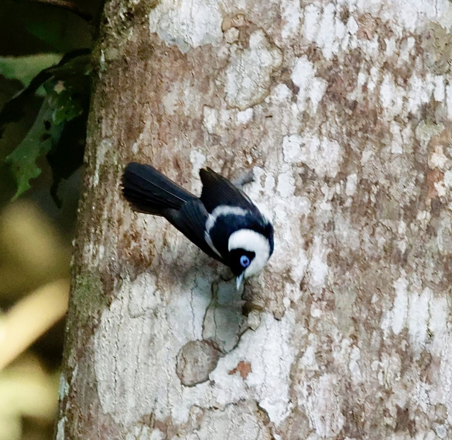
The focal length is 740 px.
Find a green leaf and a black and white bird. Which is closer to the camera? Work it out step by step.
Green leaf: at (34, 147), depth ≈ 63.2 cm
Black and white bird: at (205, 216), depth ≈ 48.5 cm
Comparison: 48.5 < 63.2
Closer: black and white bird
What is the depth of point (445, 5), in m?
0.509
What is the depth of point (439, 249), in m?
0.483
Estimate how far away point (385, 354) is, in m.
0.462
